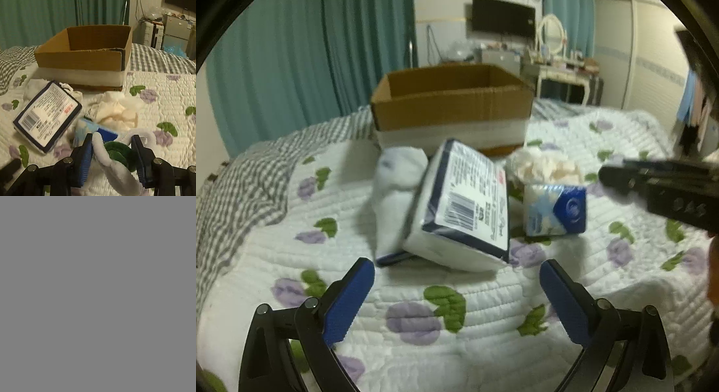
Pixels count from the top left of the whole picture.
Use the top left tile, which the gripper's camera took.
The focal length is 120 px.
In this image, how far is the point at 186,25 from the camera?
114.7 cm

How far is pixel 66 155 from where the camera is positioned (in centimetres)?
19.7

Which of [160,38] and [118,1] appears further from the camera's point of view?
[118,1]

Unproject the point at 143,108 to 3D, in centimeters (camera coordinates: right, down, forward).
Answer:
(10.2, 2.4, 26.1)

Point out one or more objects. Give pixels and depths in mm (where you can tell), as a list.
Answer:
- large navy-edged tissue pack (47, 111): 202 mm
- cream cloth (119, 111): 212 mm
- open cardboard box (83, 51): 223 mm
- small blue tissue pack (93, 129)

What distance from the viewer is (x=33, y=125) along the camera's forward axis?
0.18m

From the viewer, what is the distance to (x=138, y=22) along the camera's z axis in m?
1.66

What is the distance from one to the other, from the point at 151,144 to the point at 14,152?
0.851 feet

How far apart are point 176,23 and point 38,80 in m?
1.79

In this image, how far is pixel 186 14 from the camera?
4.055 ft

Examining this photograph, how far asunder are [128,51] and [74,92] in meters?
0.15

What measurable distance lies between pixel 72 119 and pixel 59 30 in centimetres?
170.0

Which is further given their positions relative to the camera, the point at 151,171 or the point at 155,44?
the point at 155,44

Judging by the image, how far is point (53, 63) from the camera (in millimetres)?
257

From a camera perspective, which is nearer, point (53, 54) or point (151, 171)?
point (151, 171)

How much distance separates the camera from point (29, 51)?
568mm

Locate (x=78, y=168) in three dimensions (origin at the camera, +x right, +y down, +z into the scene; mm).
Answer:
(-14, 45, 70)

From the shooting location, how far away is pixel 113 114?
0.21m
